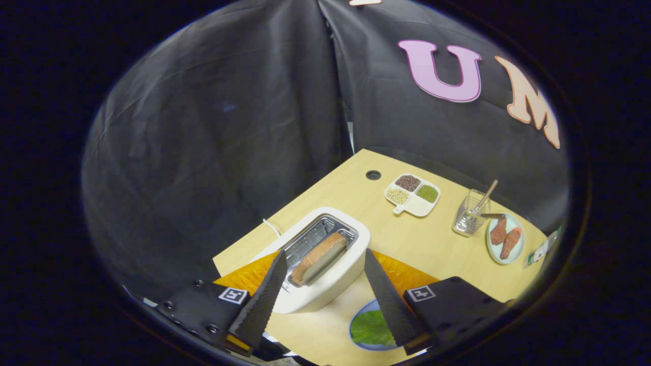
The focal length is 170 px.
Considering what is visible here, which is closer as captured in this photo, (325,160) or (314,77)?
(314,77)

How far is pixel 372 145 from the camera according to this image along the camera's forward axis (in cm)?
78.7

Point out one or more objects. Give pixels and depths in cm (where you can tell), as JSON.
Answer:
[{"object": "wooden table", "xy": [432, 244], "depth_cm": 35.7}, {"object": "pale blue plate", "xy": [356, 315]}, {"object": "bottle", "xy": [541, 249]}, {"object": "orange mat", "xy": [407, 274], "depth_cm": 9.0}, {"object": "white toaster", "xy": [330, 277], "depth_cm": 19.4}]

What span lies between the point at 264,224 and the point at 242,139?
0.331 metres

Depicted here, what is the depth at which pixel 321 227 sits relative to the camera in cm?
27.4

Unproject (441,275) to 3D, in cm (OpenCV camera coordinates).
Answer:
(27.0, 23.9, 28.1)

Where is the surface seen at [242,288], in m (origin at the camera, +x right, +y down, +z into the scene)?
(-0.052, 0.068, 0.072)

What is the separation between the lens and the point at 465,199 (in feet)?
1.158

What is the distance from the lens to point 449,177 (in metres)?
0.595

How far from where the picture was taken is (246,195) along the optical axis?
0.572m

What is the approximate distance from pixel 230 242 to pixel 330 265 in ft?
1.882

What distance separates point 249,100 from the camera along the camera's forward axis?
42.2 centimetres

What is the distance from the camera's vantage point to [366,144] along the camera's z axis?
2.621 feet

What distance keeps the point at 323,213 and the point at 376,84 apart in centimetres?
62.3

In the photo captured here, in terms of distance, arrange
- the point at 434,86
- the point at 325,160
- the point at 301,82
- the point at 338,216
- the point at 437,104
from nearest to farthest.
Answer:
the point at 338,216 < the point at 434,86 < the point at 437,104 < the point at 301,82 < the point at 325,160

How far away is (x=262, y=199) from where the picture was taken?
625 mm

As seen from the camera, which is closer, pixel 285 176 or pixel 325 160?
pixel 285 176

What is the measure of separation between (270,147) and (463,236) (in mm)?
712
